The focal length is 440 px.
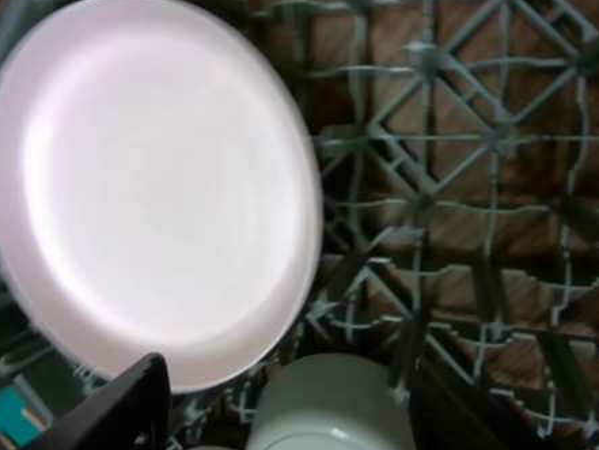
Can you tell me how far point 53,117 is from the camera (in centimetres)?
24.2

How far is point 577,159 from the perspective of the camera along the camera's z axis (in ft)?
0.734

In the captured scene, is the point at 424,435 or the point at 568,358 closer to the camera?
the point at 424,435

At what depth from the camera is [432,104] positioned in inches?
9.38

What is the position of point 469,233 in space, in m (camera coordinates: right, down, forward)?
(0.095, 0.004, 0.249)

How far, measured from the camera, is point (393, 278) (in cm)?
26.8

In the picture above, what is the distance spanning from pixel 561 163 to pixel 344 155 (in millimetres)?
113

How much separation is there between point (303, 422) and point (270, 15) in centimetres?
22.4

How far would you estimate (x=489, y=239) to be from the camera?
247 millimetres

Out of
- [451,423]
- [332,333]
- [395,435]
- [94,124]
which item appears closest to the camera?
[451,423]

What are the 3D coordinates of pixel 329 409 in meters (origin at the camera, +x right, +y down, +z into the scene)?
(0.015, 0.092, 0.221)

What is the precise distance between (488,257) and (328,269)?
0.093 metres

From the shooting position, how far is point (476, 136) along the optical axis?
23.5 cm

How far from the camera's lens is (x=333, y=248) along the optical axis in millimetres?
274

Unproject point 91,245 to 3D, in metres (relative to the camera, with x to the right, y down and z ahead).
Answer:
(-0.125, 0.012, 0.262)

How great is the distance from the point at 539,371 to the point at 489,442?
9.06 inches

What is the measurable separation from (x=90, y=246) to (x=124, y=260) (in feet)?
0.074

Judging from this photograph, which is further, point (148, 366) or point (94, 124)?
point (94, 124)

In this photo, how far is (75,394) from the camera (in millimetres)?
361

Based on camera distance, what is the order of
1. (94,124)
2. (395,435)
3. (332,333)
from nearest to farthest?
1. (395,435)
2. (94,124)
3. (332,333)

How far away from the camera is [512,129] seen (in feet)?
0.751

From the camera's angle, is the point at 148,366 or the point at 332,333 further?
the point at 332,333

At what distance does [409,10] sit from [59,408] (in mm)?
377
